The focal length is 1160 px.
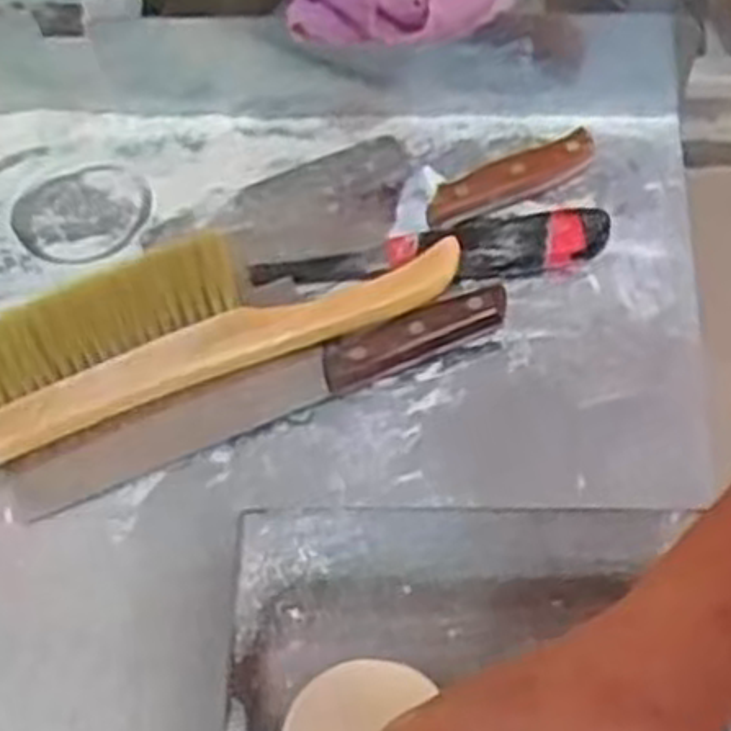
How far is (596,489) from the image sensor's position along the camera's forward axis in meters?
0.697

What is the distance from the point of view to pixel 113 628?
26.33 inches

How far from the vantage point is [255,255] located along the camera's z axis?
31.44 inches

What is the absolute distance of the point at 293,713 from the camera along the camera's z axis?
0.600 meters

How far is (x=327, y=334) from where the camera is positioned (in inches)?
29.54

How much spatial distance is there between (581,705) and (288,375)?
0.427m

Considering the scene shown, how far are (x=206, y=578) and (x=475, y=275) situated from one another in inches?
10.61

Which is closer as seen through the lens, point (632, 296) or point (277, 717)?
point (277, 717)

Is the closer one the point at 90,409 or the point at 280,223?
the point at 90,409

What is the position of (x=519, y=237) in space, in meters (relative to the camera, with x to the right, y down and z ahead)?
(0.102, -0.082, 0.786)

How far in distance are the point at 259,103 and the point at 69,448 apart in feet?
1.041

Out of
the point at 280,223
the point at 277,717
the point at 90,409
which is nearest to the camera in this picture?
the point at 277,717

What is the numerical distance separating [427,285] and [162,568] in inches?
9.63

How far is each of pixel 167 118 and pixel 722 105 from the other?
1.413m

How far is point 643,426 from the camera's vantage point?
2.371ft

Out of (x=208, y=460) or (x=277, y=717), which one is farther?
(x=208, y=460)

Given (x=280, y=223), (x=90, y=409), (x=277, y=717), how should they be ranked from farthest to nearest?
(x=280, y=223), (x=90, y=409), (x=277, y=717)

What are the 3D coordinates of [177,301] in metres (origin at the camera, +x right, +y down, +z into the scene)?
(-0.118, -0.038, 0.754)

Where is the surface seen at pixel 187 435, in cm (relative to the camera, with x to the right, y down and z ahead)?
(-11.1, 4.5, 73.2)

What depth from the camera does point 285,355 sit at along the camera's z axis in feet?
2.451

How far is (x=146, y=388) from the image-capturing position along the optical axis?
0.734 metres

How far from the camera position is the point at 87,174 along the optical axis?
2.840ft

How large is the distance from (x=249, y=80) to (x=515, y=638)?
1.557 ft
